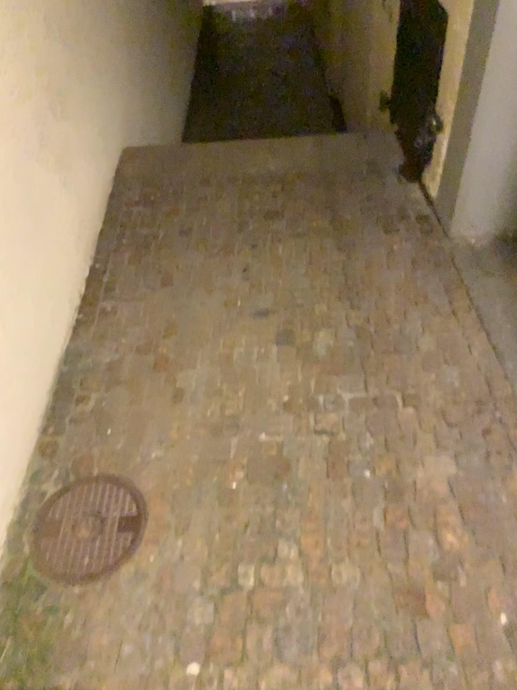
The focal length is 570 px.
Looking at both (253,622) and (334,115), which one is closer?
(253,622)

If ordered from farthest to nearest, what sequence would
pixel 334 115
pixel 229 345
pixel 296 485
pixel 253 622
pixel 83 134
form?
1. pixel 334 115
2. pixel 83 134
3. pixel 229 345
4. pixel 296 485
5. pixel 253 622

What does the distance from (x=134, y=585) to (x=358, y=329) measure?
3.26 ft

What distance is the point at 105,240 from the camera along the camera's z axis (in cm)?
226

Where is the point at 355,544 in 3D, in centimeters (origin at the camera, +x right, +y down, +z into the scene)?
(23, 49, 134)

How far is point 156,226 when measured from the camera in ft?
7.55

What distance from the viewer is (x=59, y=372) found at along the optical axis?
1.78 meters

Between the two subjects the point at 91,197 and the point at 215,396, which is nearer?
the point at 215,396

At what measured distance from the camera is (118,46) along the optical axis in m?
2.89

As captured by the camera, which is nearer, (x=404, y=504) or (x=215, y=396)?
(x=404, y=504)

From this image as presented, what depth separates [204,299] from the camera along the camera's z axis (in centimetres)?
198

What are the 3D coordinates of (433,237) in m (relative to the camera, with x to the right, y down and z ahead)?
(0.66, -0.37, 2.11)

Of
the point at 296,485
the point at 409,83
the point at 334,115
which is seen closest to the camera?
the point at 296,485

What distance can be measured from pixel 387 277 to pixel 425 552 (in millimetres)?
973

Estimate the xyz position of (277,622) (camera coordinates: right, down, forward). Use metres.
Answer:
(0.04, 0.62, 1.24)

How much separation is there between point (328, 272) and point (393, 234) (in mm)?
329

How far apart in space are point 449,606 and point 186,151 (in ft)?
7.33

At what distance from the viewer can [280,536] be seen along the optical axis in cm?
137

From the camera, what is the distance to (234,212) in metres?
2.33

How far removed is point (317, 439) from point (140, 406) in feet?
1.76

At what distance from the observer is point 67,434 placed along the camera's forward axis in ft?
5.36

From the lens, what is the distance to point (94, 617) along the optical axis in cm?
128

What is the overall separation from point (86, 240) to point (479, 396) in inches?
58.1
